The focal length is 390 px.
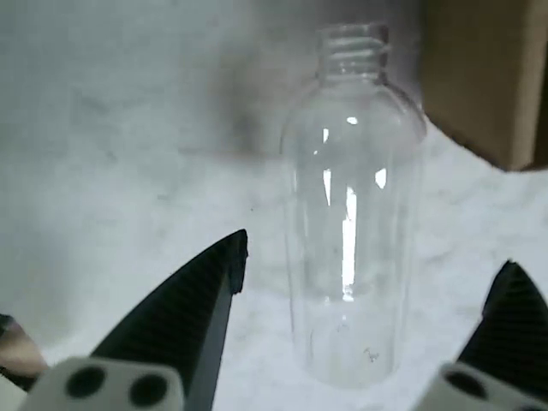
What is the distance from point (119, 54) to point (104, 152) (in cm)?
4.5

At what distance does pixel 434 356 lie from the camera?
0.234 meters

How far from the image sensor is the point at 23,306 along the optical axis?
21.7cm

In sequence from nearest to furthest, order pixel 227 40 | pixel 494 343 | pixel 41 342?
1. pixel 494 343
2. pixel 227 40
3. pixel 41 342

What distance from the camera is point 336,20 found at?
157 millimetres

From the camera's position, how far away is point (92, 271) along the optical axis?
0.207 meters

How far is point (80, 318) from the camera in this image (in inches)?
8.69

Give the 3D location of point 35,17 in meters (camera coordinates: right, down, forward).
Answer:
(-0.099, -0.076, 0.154)

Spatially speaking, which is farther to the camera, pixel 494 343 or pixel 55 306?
pixel 55 306

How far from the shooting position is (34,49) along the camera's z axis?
160mm

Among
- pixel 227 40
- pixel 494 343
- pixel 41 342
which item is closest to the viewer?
pixel 494 343

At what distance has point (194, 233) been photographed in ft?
0.655

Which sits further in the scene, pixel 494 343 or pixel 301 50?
pixel 301 50

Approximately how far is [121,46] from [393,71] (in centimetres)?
11.5

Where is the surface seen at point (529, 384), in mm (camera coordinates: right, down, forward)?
(47, 34, 73)

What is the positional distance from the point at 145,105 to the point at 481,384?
0.160 meters

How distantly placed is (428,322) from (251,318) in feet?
0.335

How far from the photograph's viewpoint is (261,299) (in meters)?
0.219

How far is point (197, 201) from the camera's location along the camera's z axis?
0.192 meters

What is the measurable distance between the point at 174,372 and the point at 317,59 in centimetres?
13.4

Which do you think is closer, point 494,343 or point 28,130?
point 494,343

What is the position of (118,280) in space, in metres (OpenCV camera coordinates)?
(-0.088, 0.040, 0.209)
